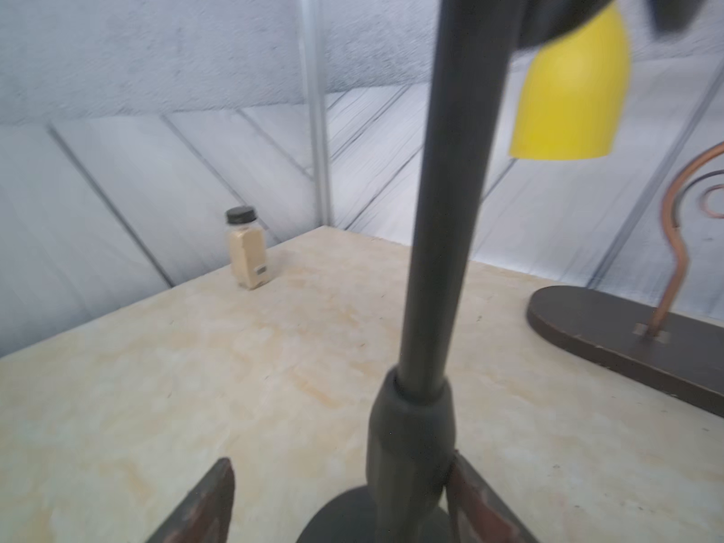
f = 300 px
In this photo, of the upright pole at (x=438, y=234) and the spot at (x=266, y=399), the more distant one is the spot at (x=266, y=399).
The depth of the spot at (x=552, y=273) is 497 mm.
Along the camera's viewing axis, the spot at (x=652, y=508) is 197 mm out.
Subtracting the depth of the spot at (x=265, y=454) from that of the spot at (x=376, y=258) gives 311 mm.
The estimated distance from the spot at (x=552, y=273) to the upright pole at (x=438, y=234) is 520 mm.
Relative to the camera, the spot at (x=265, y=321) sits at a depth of 373 mm.
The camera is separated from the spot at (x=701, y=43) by 361 mm.
